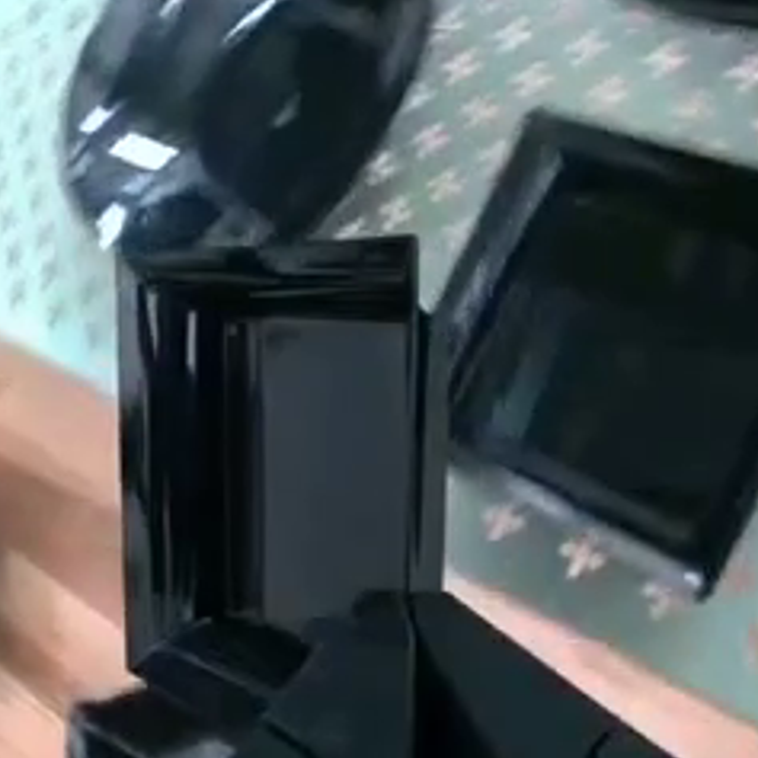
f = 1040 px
The square black plate is roughly 3.8 centimeters across.
The square black plate is at a depth of 13.0 centimeters.
